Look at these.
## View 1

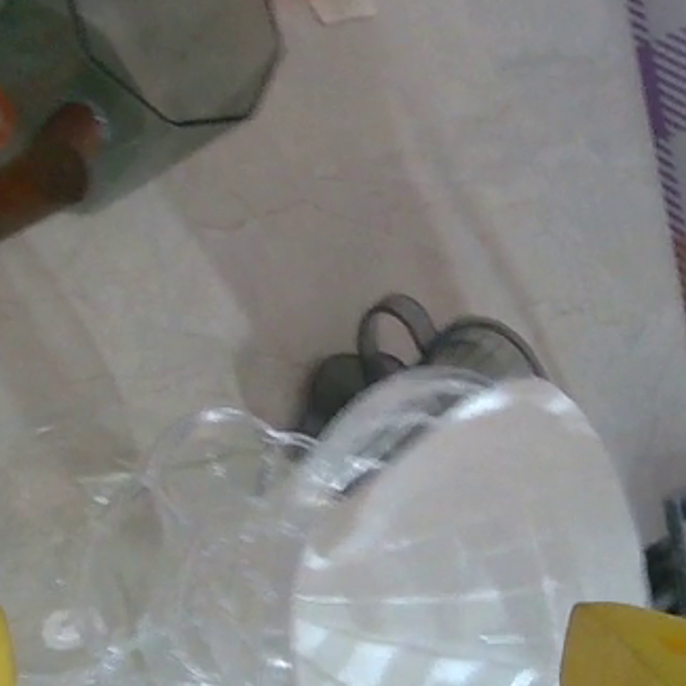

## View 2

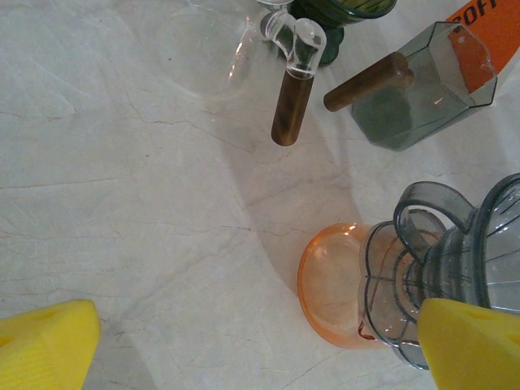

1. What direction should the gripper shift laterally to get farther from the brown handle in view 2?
left
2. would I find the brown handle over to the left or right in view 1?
left
